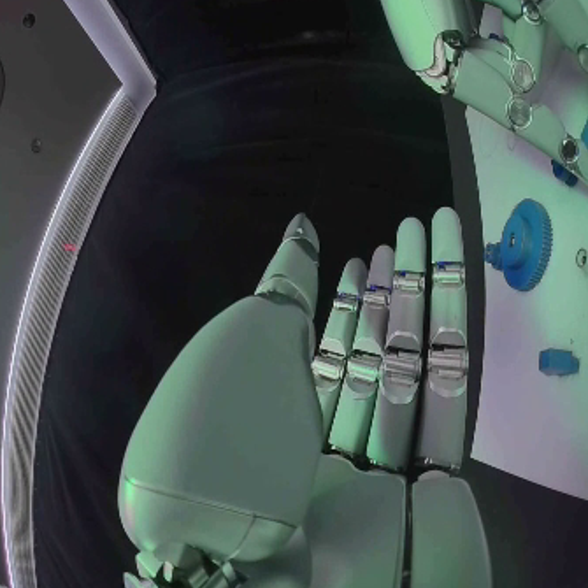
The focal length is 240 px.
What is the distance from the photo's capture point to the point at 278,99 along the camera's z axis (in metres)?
0.760

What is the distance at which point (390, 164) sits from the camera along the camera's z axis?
0.591 meters

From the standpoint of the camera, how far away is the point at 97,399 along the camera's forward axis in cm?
61.8

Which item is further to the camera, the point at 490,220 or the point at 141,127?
the point at 141,127

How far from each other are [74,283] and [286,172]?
994mm

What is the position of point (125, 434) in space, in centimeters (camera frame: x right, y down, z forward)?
(-52.0, 34.5, 57.2)

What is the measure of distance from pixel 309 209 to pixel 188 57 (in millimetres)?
1051

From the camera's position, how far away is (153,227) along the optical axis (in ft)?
2.414

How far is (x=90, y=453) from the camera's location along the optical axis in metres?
0.571

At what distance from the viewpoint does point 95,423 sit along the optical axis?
23.49 inches

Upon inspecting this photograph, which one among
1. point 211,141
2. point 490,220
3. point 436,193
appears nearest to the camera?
point 490,220

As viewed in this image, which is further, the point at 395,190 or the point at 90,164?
the point at 90,164

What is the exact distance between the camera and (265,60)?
0.845m

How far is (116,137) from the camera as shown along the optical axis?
87.9cm

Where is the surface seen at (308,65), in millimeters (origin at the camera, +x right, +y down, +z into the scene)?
(63, -710, 775)

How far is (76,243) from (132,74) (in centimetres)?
76.7

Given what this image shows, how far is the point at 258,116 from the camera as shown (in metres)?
0.756

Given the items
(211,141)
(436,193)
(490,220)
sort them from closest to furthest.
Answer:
(490,220)
(436,193)
(211,141)

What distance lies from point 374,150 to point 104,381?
1.036 meters

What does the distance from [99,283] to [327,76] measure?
1.064m

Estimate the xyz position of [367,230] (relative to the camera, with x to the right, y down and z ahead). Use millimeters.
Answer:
(180, -124, 564)

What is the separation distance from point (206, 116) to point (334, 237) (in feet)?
2.261

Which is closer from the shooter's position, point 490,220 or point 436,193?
point 490,220
